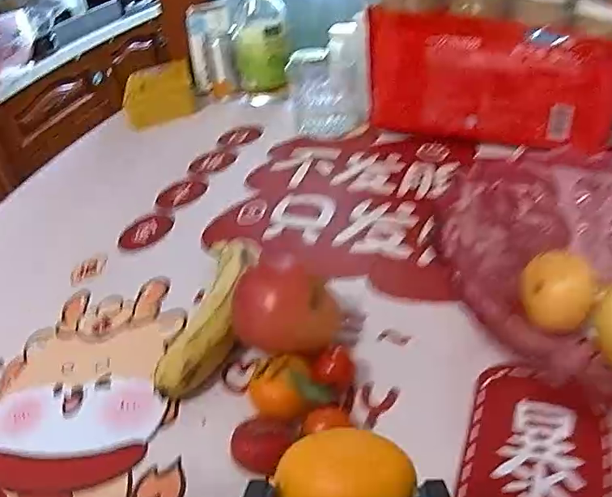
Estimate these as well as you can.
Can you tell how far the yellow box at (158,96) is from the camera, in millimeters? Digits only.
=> 689
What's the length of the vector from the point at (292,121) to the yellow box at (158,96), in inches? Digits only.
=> 8.3
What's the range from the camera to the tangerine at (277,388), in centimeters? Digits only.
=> 27.2
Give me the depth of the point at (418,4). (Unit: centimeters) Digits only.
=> 47.6
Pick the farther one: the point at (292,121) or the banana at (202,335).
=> point at (292,121)
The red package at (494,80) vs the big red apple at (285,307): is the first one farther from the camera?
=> Yep
